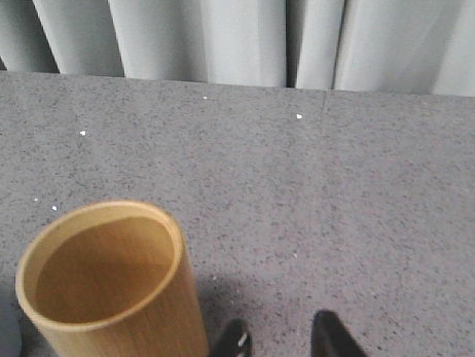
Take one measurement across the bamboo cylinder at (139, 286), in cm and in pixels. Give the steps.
Real size ≈ 8.0 cm
Opposite edges: (59, 356), (185, 248)
Apparent size = √((185 − 59)² + (356 − 248)²) = 166 px
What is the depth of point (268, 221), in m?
0.438
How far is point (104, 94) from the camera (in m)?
0.562
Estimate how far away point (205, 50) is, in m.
0.583
